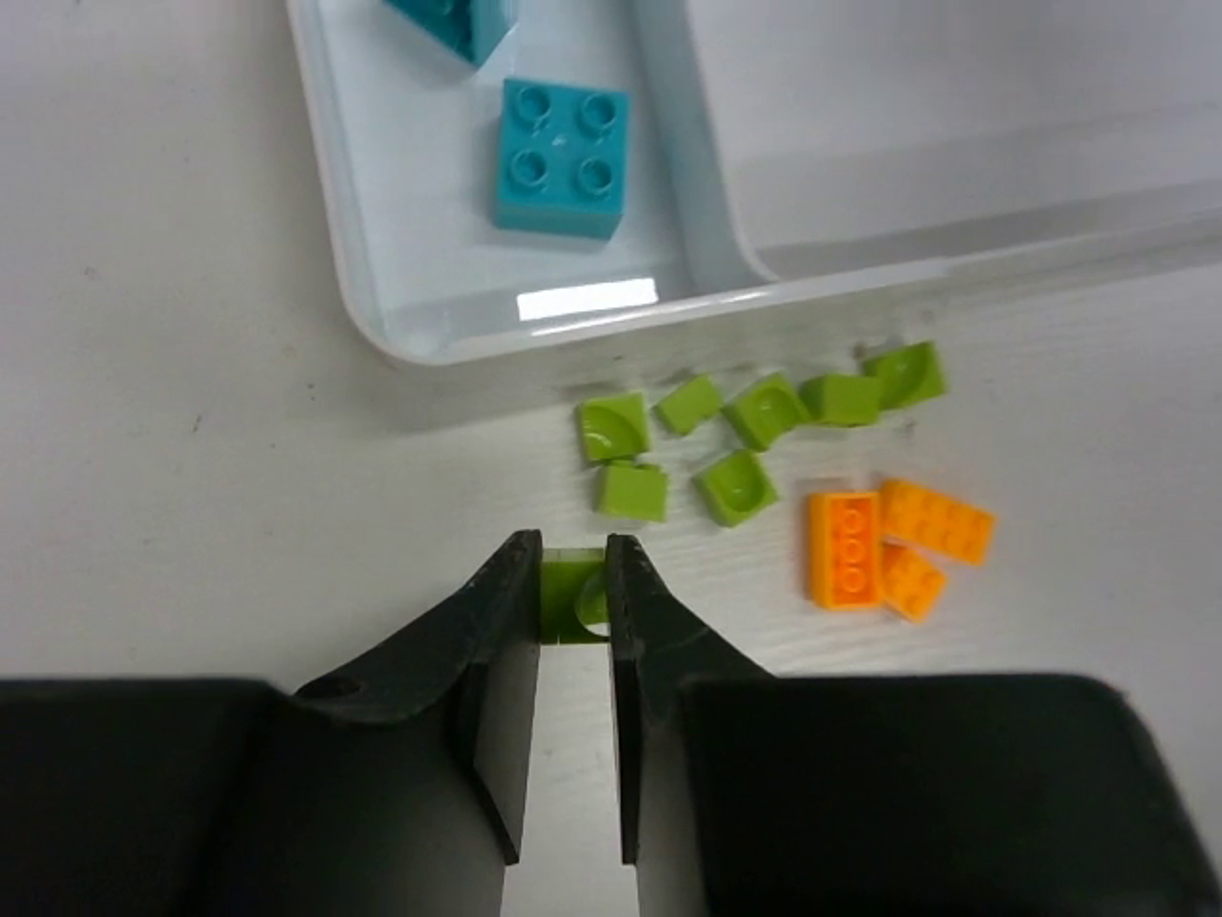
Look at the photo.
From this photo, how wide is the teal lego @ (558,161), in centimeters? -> 3.1 centimeters
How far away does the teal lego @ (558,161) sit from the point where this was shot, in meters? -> 0.181 meters
